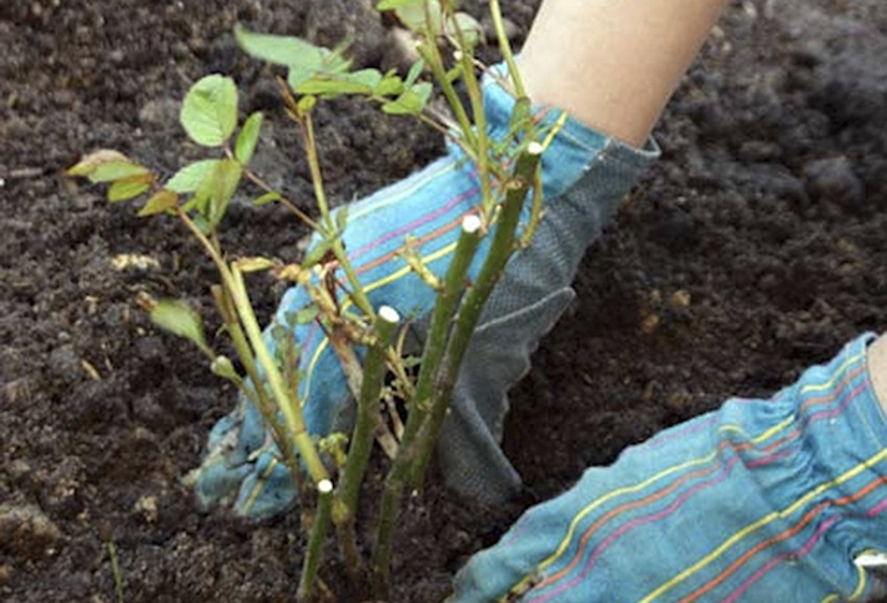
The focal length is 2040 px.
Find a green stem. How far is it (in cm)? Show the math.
Position in the image: (420, 396)
Edges: (379, 594), (470, 216)
Apparent span = sqrt((470 - 379)**2 + (594 - 216)**2) = 389 px
Actual span ~ 13.9 cm
Depth = focal length * actual span / apparent span = 2040 * 13.9 / 389 = 72.9 cm
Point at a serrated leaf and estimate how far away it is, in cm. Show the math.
Position in the image: (290, 52)
Edges: (234, 36), (348, 67)
Apparent span = sqrt((348 - 234)**2 + (67 - 36)**2) = 118 px
Actual span ~ 3.8 cm
Depth = focal length * actual span / apparent span = 2040 * 3.8 / 118 = 65.7 cm
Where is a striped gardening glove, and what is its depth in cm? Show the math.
Position in the image: (391, 283)
Edges: (240, 513), (608, 141)
Apparent span = sqrt((608 - 240)**2 + (513 - 141)**2) = 523 px
Actual span ~ 23.2 cm
Depth = focal length * actual span / apparent span = 2040 * 23.2 / 523 = 90.5 cm
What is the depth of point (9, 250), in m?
0.95
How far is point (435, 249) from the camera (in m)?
0.90
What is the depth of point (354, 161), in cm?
103.8
